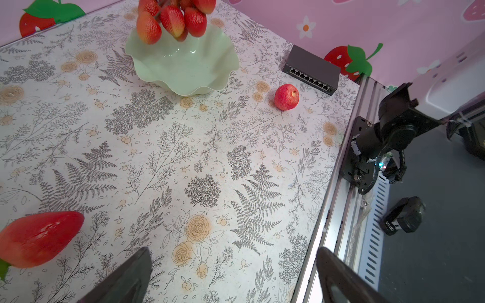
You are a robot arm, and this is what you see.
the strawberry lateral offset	Left: 23.0 centimeters
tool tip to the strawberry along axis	8.0 centimeters
